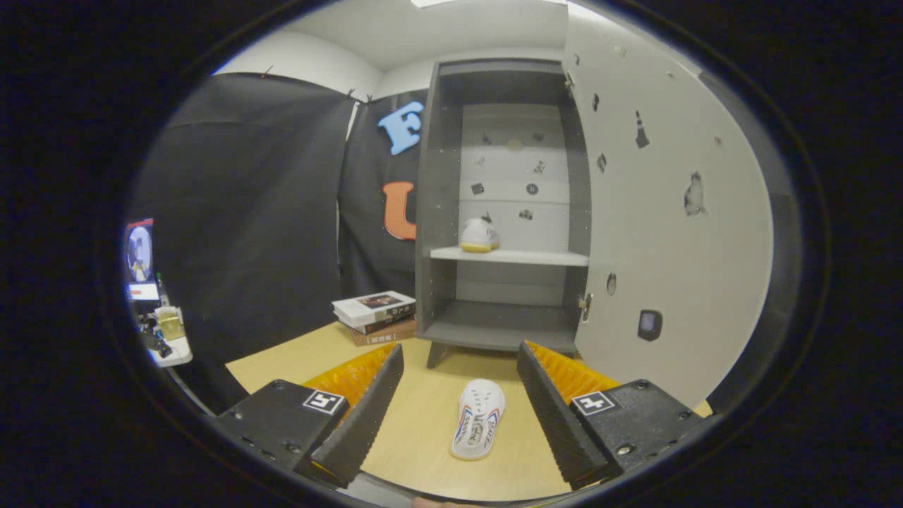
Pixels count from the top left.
[INFO] the white shoe seen at [477, 235] distance from lens (cm): 45.5
[INFO] the white shoe seen at [477, 235] breadth (cm): 8.0
